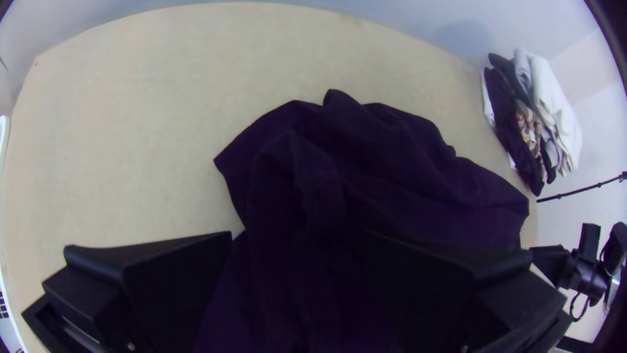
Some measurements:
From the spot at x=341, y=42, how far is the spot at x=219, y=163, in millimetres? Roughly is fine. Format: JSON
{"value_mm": 232}
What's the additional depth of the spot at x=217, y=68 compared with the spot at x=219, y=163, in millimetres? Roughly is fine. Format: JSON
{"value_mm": 33}
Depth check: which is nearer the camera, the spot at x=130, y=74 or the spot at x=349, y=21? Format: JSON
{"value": "spot at x=130, y=74"}
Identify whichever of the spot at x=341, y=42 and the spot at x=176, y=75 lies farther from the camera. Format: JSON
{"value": "spot at x=341, y=42"}
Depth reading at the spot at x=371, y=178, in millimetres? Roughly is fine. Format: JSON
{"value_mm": 203}
